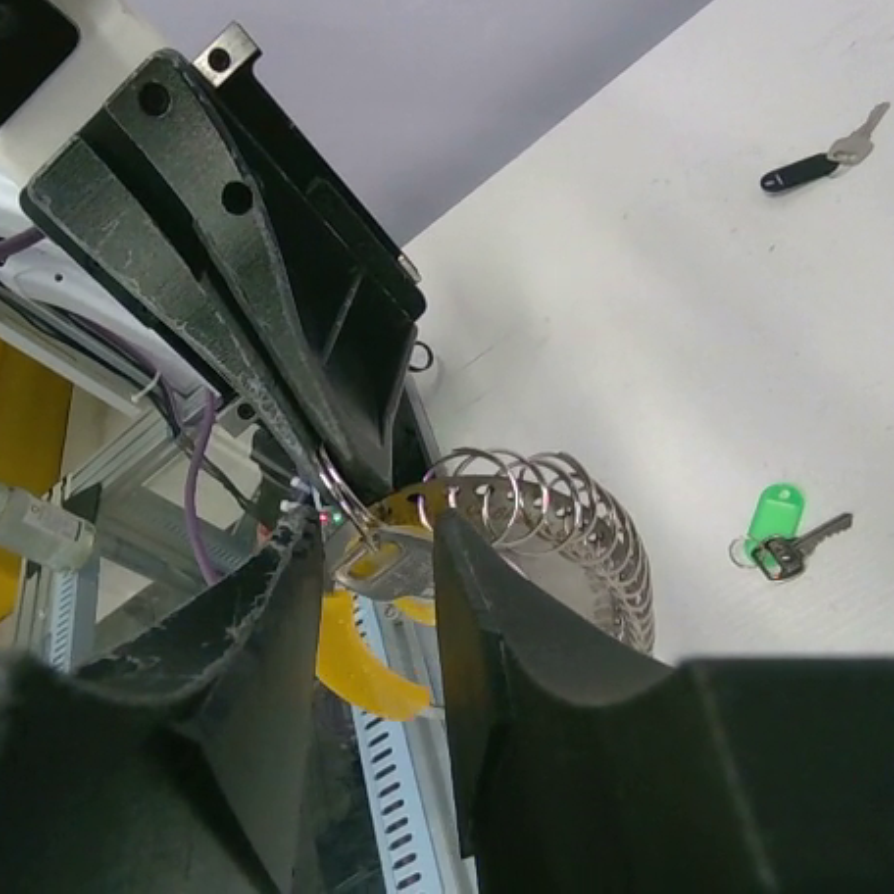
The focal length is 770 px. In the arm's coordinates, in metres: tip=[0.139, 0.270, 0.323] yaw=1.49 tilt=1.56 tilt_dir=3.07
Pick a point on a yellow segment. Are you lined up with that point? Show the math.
Yellow segment: at (353, 673)
Going straight down, the gripper lands at: (796, 808)
Error right in the image ≈ -0.053 m
Error up in the image ≈ -0.001 m
Image right, in the arm's axes = (cos(yaw), sin(yaw)) = (cos(1.49), sin(1.49)) = (0.081, 0.997)
Image up, in the arm's axes = (-sin(yaw), cos(yaw)) = (-0.997, 0.081)
Move = error right * image right + error up * image up = -0.053 * (0.081, 0.997) + (-0.001) * (-0.997, 0.081) = (-0.003, -0.053) m
Goal = tip + move = (0.139, 0.270) + (-0.003, -0.053) = (0.136, 0.217) m
Distance to move = sqrt((-0.003)^2 + (-0.053)^2) = 0.053 m
Lined up (within 0.02 m)? 0.053 >= 0.02, so no
